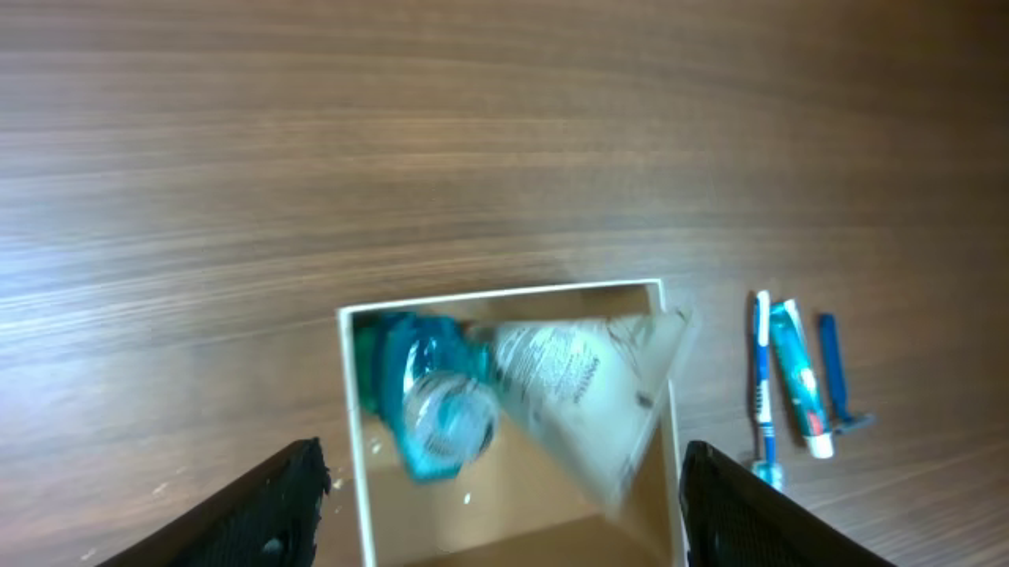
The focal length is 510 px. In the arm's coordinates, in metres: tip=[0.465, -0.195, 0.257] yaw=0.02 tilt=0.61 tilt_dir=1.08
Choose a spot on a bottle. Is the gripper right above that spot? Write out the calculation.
Bottle: at (429, 413)
Going straight down, the gripper lands at: (409, 386)
Offset right in the picture ≈ 0.006 m
Offset up in the picture ≈ -0.008 m
Picture right, in the arm's axes = (cos(yaw), sin(yaw)) = (cos(0.02), sin(0.02)) = (1.000, 0.020)
Picture up, in the arm's axes = (-sin(yaw), cos(yaw)) = (-0.020, 1.000)
Move = offset right × picture right + offset up × picture up = 0.006 × (1.000, 0.020) + (-0.008) × (-0.020, 1.000) = (0.006, -0.008) m
New position = tip + move = (0.465, -0.195) + (0.006, -0.008) = (0.471, -0.203) m
Length of the move = √(0.006² + (-0.008)²) = 0.010 m
Lined up (within 0.02 m)? 0.010 < 0.02, so yes
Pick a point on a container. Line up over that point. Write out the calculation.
Container: at (505, 295)
Going straight down, the gripper lands at: (409, 386)
Offset right in the picture ≈ 0.089 m
Offset up in the picture ≈ 0.043 m
Picture right, in the arm's axes = (cos(yaw), sin(yaw)) = (cos(0.02), sin(0.02)) = (1.000, 0.020)
Picture up, in the arm's axes = (-sin(yaw), cos(yaw)) = (-0.020, 1.000)
Move = offset right × picture right + offset up × picture up = 0.089 × (1.000, 0.020) + 0.043 × (-0.020, 1.000) = (0.088, 0.045) m
New position = tip + move = (0.465, -0.195) + (0.088, 0.045) = (0.553, -0.150) m
Length of the move = √(0.088² + 0.045²) = 0.099 m
Lined up already (within 0.02 m)? 0.099 ≥ 0.02, so no
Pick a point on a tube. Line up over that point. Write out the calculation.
Tube: at (576, 386)
Going straight down, the gripper lands at: (409, 386)
Offset right in the picture ≈ 0.068 m
Offset up in the picture ≈ -0.001 m
Picture right, in the arm's axes = (cos(yaw), sin(yaw)) = (cos(0.02), sin(0.02)) = (1.000, 0.020)
Picture up, in the arm's axes = (-sin(yaw), cos(yaw)) = (-0.020, 1.000)
Move = offset right × picture right + offset up × picture up = 0.068 × (1.000, 0.020) + (-0.001) × (-0.020, 1.000) = (0.068, 0.000) m
New position = tip + move = (0.465, -0.195) + (0.068, 0.000) = (0.533, -0.195) m
Length of the move = √(0.068² + 0.000²) = 0.068 m
Lined up already (within 0.02 m)? 0.068 ≥ 0.02, so no
